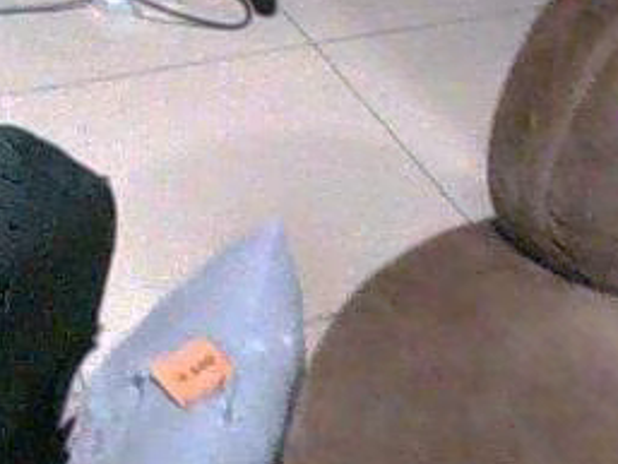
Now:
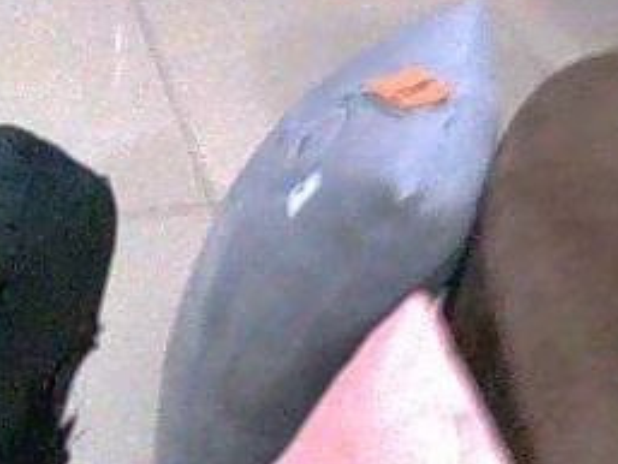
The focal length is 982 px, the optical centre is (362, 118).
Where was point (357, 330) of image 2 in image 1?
out of view
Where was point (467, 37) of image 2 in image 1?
[261, 279]
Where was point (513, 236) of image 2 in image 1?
out of view
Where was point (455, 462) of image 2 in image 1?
out of view
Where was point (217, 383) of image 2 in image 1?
out of view
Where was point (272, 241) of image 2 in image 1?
out of view
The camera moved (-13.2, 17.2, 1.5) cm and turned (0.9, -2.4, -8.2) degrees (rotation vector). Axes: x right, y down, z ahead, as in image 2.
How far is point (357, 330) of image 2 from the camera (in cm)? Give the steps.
Same point in image 1: out of view, so can't triangulate
Depth ≈ 58.1 cm
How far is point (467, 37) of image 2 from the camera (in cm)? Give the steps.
Same point in image 1: (261, 279)
Lens distortion: small
With the camera's turn undone = (261, 279) rotated by (-0.9, 2.4, 8.2) degrees = (279, 281)
Shift in y = 281 - 37 = 244 px
Pixels from centre = 281 - 118 = 163 px
Depth = (focal length × move down - pixels from centre × move ahead) / shift = (982 × 17.2 - 163 × 1.5) / 244 = (16890.4 - 244.5) / 244 = 16645.9 / 244 = 68.2 cm
